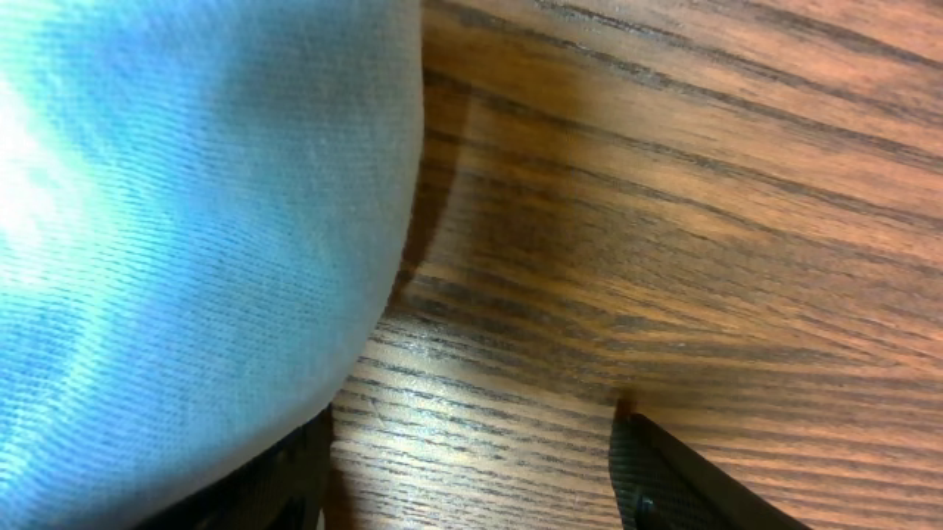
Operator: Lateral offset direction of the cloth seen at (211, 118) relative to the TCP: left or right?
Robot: left
